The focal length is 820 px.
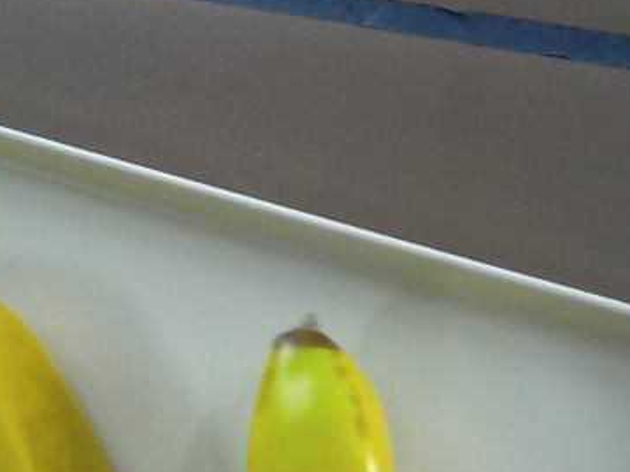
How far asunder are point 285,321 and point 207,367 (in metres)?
0.025

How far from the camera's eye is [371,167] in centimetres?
22.9

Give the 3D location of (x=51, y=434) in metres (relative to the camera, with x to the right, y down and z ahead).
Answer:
(-0.066, 0.050, 0.208)

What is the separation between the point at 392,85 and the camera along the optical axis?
0.232 m

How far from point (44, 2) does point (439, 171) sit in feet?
0.439

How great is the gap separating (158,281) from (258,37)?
0.077 m

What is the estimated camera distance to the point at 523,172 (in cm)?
22.2

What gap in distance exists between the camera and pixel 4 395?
203mm

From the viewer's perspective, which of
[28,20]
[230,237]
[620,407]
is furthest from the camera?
[28,20]

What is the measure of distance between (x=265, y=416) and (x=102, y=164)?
0.302 feet

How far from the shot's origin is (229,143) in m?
0.237

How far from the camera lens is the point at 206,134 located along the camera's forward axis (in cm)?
23.9

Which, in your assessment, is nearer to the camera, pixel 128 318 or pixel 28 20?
pixel 128 318

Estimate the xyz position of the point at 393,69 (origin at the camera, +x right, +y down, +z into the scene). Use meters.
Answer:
(0.023, -0.048, 0.232)

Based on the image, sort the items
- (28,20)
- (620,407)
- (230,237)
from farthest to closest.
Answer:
(28,20) > (230,237) > (620,407)

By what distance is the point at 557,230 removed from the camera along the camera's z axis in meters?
0.218

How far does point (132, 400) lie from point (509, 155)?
125mm

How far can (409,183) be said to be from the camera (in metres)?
0.227

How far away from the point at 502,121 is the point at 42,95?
0.138m

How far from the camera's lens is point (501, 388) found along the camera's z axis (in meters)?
0.212

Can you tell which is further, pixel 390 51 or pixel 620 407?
pixel 390 51

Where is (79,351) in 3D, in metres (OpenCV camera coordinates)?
(-0.067, 0.033, 0.234)

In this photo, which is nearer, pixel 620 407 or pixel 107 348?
pixel 620 407
